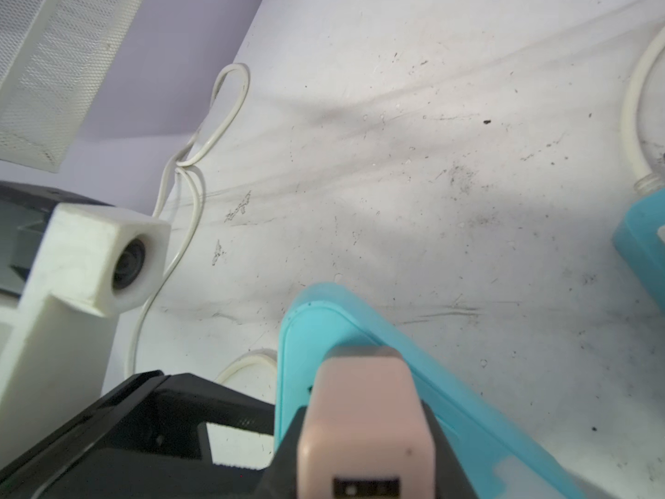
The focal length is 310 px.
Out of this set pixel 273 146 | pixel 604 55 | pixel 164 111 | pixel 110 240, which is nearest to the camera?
pixel 110 240

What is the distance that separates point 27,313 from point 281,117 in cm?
31.2

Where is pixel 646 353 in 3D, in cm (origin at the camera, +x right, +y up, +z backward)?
(15.2, -4.7, -13.8)

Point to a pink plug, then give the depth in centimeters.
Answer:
[364,426], 5.9 centimeters

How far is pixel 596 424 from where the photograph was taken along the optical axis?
14.4cm

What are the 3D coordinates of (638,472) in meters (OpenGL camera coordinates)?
(0.140, -0.095, -0.131)

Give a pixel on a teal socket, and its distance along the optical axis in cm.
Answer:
[306, 338], 10.4 cm

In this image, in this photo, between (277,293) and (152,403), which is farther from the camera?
(277,293)

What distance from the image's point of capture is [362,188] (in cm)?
26.8

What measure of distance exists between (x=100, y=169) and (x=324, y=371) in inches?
20.68

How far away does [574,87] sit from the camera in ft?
0.60

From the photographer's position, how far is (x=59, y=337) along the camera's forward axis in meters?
0.11

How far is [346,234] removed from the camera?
266 millimetres

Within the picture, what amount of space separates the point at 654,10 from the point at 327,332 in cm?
26.0

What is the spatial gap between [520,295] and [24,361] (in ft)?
0.71

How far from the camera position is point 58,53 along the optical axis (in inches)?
11.36

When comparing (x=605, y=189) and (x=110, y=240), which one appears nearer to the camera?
(x=110, y=240)

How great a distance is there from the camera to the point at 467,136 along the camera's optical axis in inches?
8.71

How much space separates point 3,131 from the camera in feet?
0.92
